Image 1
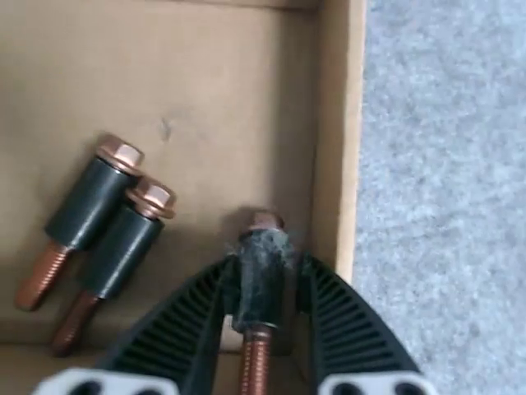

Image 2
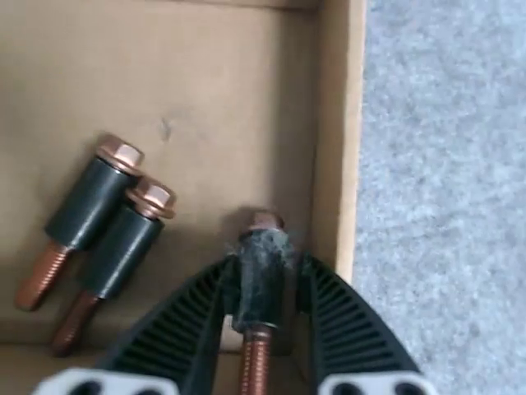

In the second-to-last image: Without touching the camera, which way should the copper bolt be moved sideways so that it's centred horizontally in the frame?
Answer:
Right
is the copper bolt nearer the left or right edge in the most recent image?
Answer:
Left
